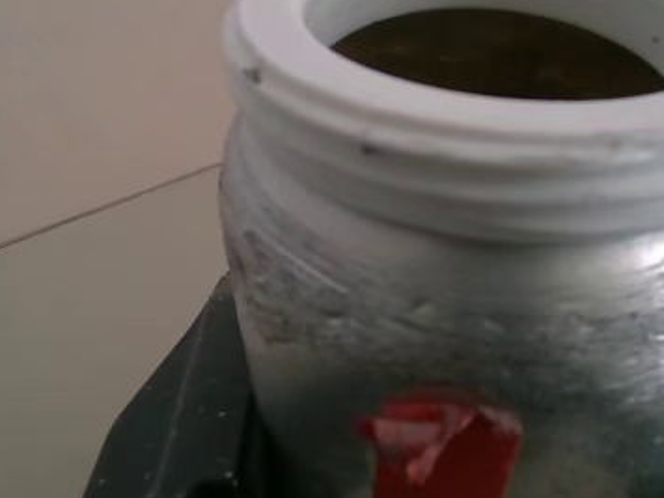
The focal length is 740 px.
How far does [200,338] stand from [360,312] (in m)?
0.03

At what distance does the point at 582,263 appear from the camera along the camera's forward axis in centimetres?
5.0

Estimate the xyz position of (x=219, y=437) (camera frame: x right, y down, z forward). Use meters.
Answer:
(-0.009, 0.016, 0.062)

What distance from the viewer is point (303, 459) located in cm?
6.2

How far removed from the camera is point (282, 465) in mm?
65

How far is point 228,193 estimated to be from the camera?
0.196ft

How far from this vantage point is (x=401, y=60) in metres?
0.07

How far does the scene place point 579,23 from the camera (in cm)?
6.4

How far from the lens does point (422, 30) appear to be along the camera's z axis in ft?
0.22

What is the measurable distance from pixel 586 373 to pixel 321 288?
20 mm

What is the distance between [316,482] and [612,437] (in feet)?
0.08

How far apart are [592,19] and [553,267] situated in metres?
0.03

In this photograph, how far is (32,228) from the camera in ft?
0.66

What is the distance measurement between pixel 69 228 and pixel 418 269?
16.8 centimetres

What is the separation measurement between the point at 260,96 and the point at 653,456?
0.04 meters

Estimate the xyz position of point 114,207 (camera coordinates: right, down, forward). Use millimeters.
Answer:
(-60, -11, 205)

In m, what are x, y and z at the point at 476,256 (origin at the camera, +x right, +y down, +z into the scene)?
(0.010, 0.001, 0.050)

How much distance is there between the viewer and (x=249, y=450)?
63mm
